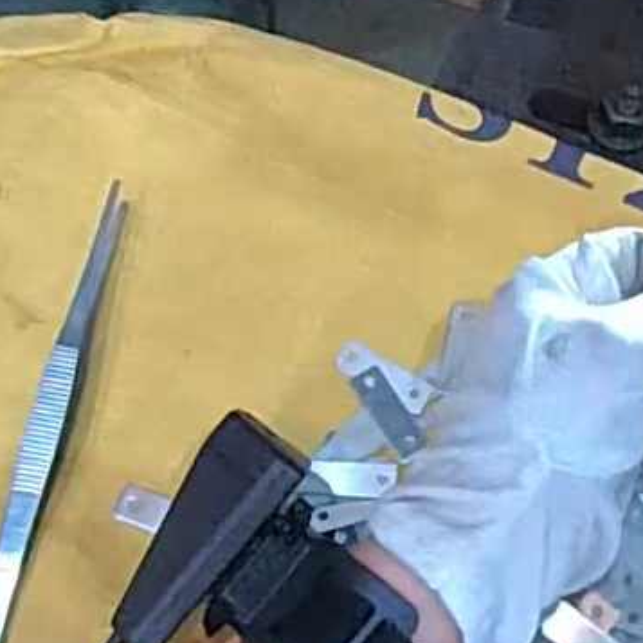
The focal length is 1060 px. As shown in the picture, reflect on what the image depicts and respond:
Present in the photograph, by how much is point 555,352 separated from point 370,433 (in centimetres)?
9.8

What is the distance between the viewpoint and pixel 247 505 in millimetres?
298

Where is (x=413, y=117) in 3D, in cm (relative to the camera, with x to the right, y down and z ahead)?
(3.5, -7.8, 40.4)

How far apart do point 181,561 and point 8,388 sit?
10.8 centimetres

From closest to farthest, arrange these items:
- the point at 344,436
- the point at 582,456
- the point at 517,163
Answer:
the point at 582,456 < the point at 344,436 < the point at 517,163

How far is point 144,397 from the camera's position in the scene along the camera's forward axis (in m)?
0.372

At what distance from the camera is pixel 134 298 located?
0.386m

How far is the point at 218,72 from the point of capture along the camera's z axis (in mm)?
414

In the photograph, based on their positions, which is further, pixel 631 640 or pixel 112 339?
pixel 112 339

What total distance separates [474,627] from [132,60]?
10.05 inches

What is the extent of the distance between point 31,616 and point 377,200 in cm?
19.1

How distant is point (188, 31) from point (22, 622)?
23.0 centimetres

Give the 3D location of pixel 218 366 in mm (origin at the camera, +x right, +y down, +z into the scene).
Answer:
(-37, 16, 380)

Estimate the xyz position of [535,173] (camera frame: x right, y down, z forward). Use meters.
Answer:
(0.080, -0.055, 0.393)

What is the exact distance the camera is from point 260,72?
0.414m

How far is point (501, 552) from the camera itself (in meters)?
0.268

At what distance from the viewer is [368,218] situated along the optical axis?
399 millimetres

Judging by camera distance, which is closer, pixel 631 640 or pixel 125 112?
pixel 631 640

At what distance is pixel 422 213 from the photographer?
0.398 meters

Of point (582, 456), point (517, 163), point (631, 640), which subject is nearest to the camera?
point (582, 456)

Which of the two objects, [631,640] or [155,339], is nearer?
[631,640]

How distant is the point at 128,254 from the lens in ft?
1.281

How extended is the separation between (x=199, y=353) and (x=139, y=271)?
0.128ft
